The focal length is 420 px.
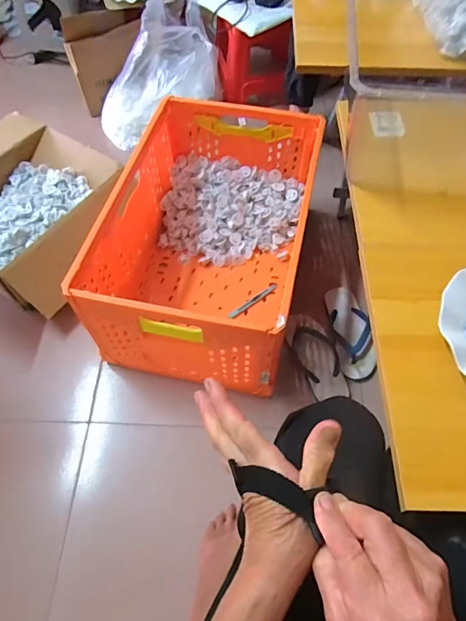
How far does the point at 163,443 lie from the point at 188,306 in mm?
341

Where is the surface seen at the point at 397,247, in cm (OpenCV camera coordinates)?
(19.8, -7.6, 50.5)

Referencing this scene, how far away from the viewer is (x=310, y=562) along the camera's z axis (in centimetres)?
29.3

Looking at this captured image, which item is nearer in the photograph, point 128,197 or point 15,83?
point 128,197

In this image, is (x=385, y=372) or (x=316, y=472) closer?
(x=316, y=472)

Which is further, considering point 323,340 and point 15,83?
point 15,83

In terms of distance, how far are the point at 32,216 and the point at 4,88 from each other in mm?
989

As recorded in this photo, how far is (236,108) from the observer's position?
1014mm

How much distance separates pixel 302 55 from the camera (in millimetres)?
749

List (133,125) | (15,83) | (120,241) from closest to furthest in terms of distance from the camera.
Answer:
(120,241) → (133,125) → (15,83)

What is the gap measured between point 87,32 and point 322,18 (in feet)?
2.903

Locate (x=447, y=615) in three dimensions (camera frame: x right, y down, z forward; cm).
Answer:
(13.2, 18.8, 25.8)

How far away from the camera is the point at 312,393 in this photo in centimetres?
94.3

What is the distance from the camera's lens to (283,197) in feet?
3.721

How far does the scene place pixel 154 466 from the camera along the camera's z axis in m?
0.863

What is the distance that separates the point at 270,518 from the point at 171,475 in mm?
605

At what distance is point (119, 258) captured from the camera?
0.929 metres

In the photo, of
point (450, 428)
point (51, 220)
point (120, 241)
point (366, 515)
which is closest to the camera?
point (366, 515)

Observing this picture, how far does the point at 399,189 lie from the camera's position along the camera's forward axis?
569mm

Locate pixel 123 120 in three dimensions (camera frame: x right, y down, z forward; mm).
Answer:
(-360, -625, 1374)

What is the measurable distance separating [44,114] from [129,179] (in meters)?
1.117

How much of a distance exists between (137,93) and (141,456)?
3.641ft

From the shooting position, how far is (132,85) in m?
1.333
